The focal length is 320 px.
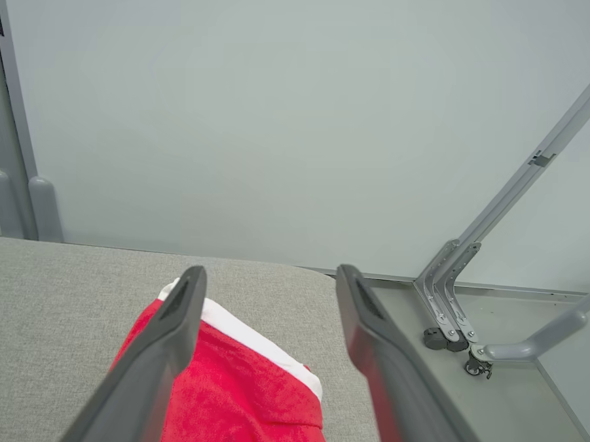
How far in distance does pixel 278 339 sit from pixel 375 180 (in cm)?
52.0

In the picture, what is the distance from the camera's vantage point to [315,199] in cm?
74.3

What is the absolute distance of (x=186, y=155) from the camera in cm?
58.6

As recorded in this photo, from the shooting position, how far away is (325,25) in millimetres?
513

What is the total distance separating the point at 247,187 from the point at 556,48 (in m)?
0.660

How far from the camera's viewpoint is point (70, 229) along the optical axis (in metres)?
0.611

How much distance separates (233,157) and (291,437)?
1.587 ft

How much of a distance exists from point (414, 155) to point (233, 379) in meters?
0.625

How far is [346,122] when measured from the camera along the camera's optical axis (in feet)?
2.090

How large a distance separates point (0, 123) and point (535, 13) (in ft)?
3.023

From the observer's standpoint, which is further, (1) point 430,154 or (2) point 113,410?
(1) point 430,154

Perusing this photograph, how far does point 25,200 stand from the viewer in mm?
545

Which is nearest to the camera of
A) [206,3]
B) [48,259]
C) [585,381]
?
[48,259]

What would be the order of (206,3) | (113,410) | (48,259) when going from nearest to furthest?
(113,410)
(48,259)
(206,3)

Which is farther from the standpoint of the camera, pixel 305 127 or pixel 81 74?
pixel 305 127

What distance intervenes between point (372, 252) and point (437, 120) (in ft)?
1.219

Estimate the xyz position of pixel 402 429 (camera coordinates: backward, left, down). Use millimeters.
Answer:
(-64, -20, 40)

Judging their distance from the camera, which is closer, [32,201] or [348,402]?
[348,402]

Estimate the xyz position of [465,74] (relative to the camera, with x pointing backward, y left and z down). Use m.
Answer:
(-0.642, -0.323, -0.278)

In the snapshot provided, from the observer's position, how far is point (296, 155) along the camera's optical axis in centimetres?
65.4

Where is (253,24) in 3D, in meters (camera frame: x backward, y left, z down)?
(-0.480, 0.062, -0.295)

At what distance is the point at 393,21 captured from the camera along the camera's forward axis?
0.540 m

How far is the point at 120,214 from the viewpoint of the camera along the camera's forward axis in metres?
0.623
